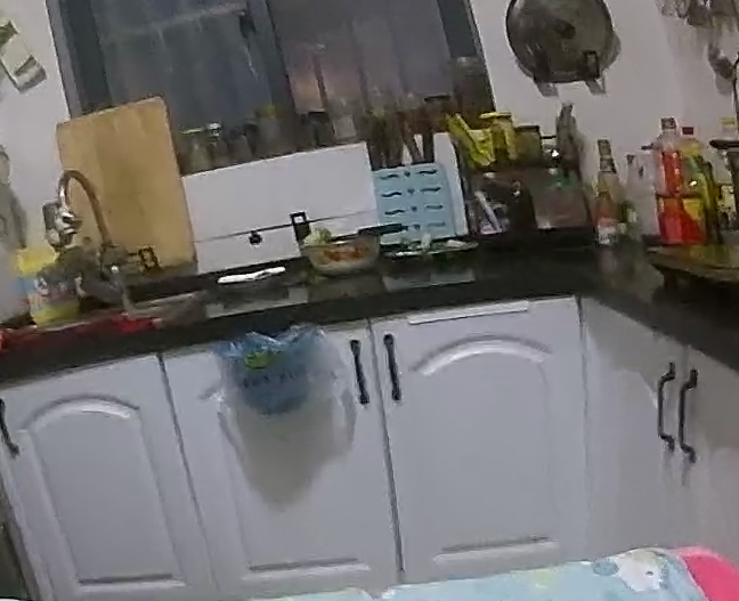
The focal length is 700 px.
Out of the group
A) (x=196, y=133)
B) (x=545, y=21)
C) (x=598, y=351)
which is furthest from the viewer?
(x=196, y=133)

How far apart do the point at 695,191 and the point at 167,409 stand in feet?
4.008

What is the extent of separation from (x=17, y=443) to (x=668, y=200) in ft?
4.936

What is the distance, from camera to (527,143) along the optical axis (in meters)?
1.737

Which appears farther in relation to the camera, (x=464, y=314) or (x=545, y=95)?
(x=545, y=95)

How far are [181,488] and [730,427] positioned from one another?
3.471 ft

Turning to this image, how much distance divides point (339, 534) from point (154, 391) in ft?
1.577

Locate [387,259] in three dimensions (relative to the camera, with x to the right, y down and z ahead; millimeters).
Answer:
(44, -100, 1700)

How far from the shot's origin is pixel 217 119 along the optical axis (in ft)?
6.328

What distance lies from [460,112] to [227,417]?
1.037 meters

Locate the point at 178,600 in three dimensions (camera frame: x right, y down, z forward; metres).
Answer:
(-0.415, 0.661, 1.408)

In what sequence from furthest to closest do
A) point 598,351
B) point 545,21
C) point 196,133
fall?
point 196,133
point 545,21
point 598,351

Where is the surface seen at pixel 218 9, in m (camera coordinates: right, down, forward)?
(-0.390, -0.884, 1.935)

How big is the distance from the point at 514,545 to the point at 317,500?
43.3 centimetres

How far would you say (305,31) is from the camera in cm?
191.0

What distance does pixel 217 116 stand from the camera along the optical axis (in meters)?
1.930

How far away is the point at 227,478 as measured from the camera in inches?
53.64

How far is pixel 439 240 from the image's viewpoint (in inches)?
71.10

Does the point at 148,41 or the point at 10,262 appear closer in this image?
the point at 10,262

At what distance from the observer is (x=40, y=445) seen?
1.340 m

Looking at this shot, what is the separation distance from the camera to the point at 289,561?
1.401m

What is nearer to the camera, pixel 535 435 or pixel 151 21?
pixel 535 435

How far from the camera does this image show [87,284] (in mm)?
1729
